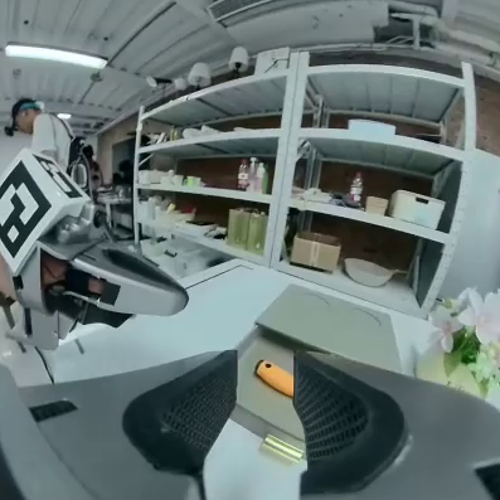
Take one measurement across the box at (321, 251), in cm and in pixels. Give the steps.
True span ≈ 27.8 cm
Opposite edges: (294, 245), (339, 256)
Apparent span = √((339 - 294)² + (256 - 245)²) = 46 px
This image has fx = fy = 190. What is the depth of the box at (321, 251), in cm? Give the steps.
Distance = focal length × true span / apparent span = 190 × 27.8 / 46 = 114.8 cm
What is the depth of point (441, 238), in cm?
73.6
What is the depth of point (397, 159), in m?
1.028
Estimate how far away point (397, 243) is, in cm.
136.0
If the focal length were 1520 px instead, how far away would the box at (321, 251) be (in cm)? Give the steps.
Distance = focal length × true span / apparent span = 1520 × 27.8 / 46 = 918.6 cm
